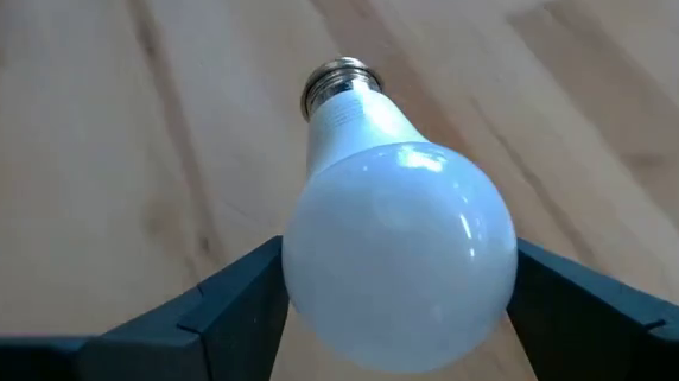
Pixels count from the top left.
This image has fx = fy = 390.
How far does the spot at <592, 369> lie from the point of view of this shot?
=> 0.066 metres
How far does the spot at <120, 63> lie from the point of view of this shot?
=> 0.197 metres
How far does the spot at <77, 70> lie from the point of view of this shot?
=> 0.196 metres
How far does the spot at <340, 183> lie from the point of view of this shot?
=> 0.082 metres
